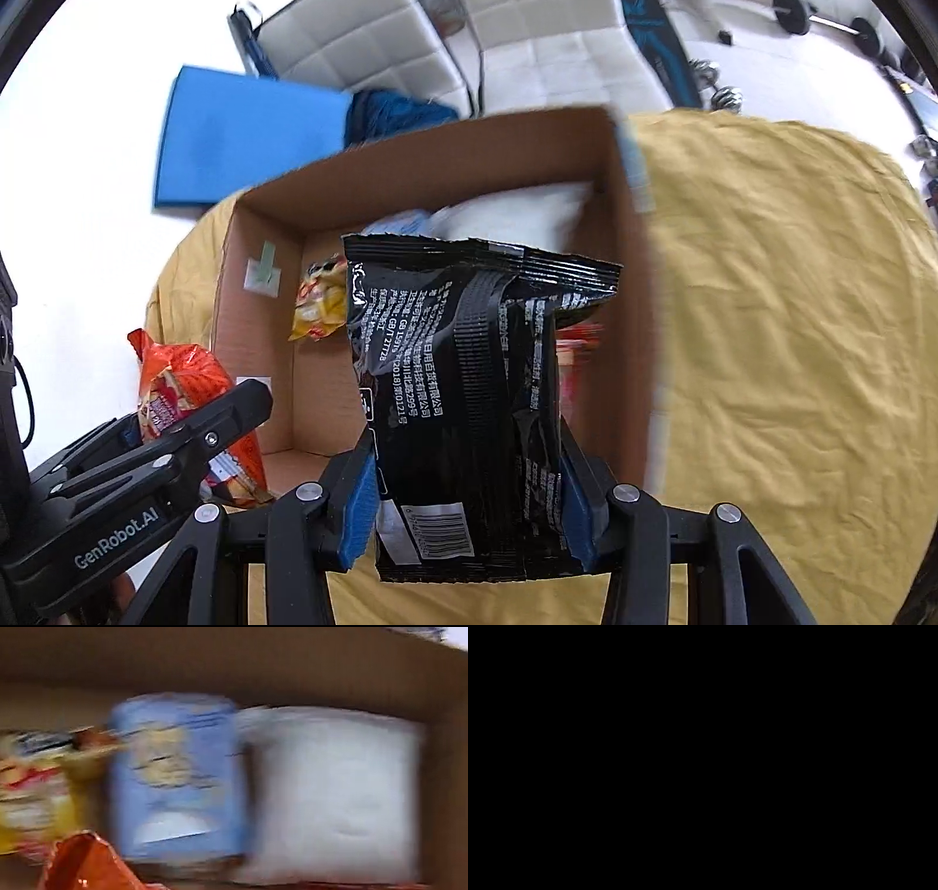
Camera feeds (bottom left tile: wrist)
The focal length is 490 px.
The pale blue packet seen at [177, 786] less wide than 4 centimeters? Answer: no
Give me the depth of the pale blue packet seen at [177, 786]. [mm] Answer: 292 millimeters
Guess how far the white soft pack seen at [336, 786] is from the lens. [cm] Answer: 28.6 centimeters
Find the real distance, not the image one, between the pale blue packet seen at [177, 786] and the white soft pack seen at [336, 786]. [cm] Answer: 9.6 centimeters
